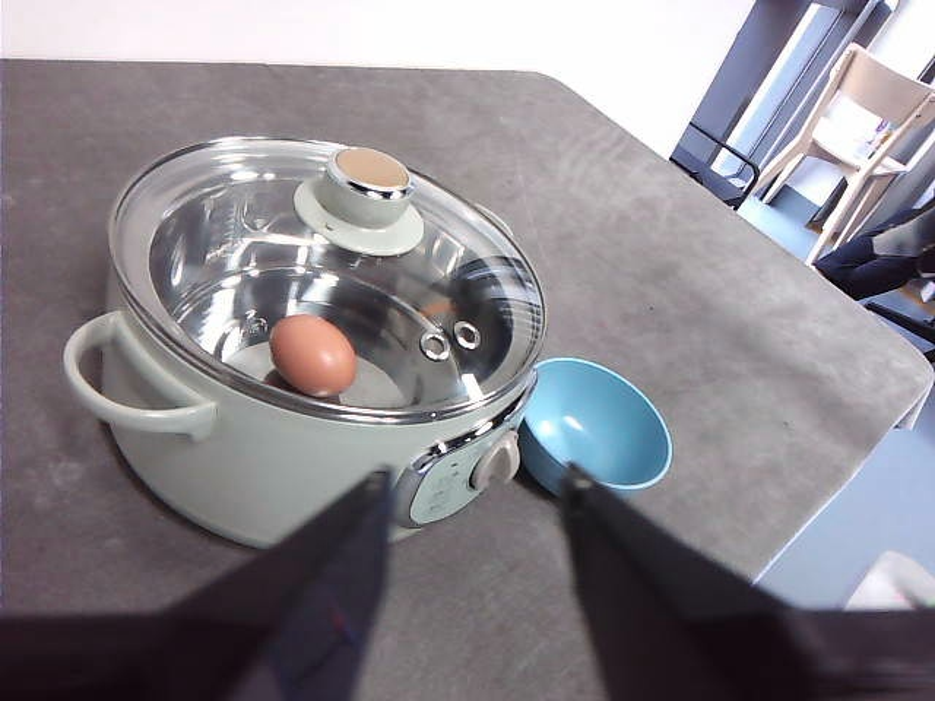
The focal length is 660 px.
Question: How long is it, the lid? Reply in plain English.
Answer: The maximum extent of the lid is roughly 24.0 cm.

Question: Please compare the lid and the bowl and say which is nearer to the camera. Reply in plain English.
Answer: Of the lid and the bowl, the camera is closer to the lid.

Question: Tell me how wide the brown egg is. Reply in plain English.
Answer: The brown egg is roughly 5.7 cm across.

